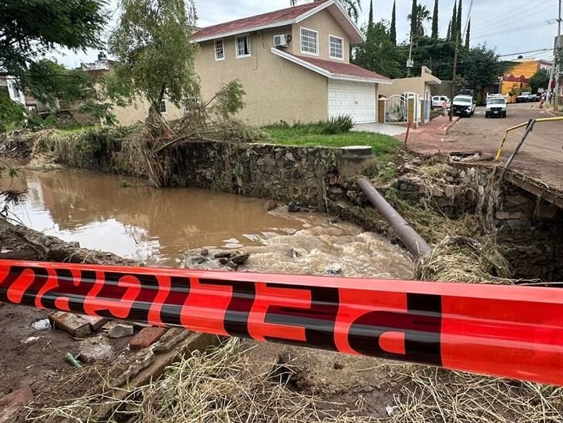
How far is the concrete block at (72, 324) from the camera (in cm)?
275.8
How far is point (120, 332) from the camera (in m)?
2.715
